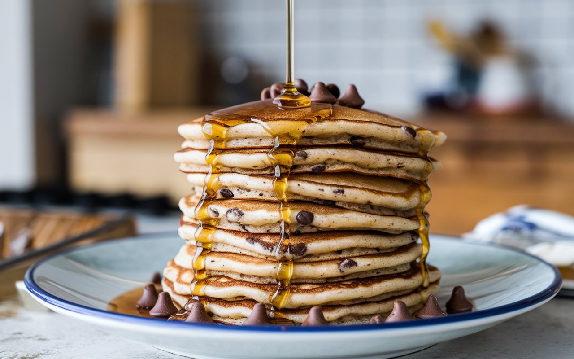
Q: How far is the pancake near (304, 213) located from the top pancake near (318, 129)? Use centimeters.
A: 4.1
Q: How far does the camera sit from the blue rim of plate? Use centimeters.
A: 43.1
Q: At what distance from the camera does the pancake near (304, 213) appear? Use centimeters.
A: 49.7
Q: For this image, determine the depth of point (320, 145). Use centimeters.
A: 50.8
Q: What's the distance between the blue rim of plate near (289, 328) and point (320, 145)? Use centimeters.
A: 11.2
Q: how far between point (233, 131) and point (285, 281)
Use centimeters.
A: 7.9
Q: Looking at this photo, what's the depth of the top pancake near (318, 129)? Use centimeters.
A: 50.3
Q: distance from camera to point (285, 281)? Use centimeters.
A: 50.2
